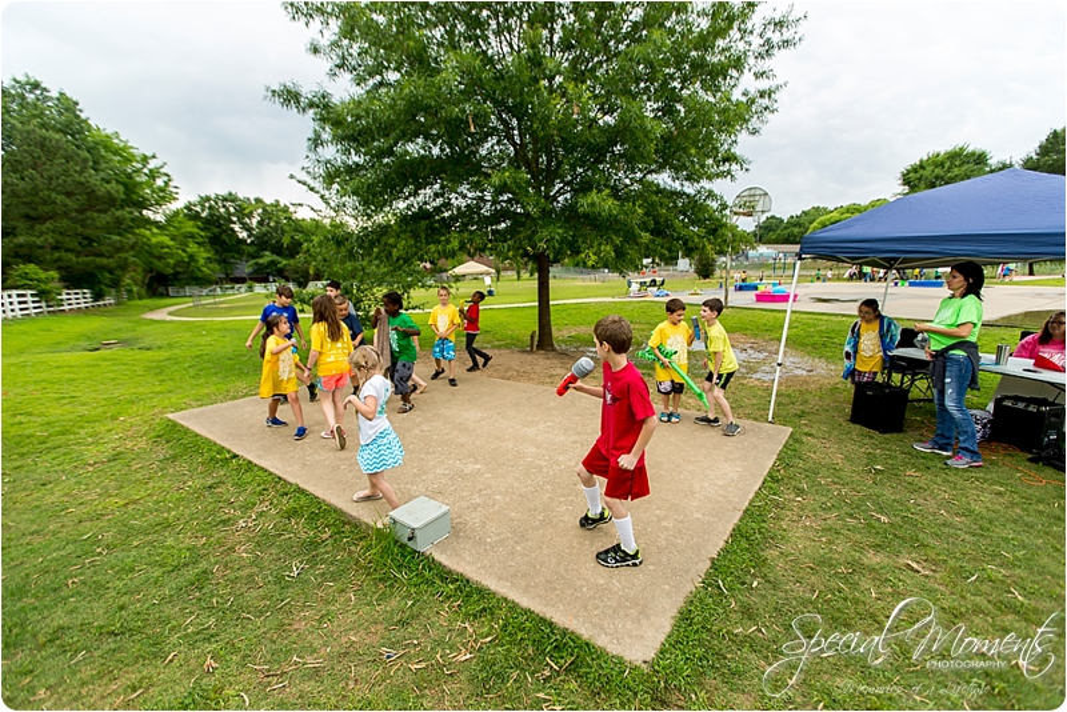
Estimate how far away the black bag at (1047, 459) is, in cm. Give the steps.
Endpoints: (1027, 458), (1066, 458)
True size ≈ 37.0 cm
Size in the image = 1066 − 1027 = 39 px
Focal length ≈ 420 px
Distance = focal length × true size ÷ size in the image = 420 × 37.0 ÷ 39 = 398.5 cm
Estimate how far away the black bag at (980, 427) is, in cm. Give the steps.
Endpoints: (977, 409), (985, 440)
True size ≈ 34.8 cm
Size in the image = √((985 − 977)² + (440 − 409)²) = 32 px
Distance = focal length × true size ÷ size in the image = 420 × 34.8 ÷ 32 = 456.7 cm
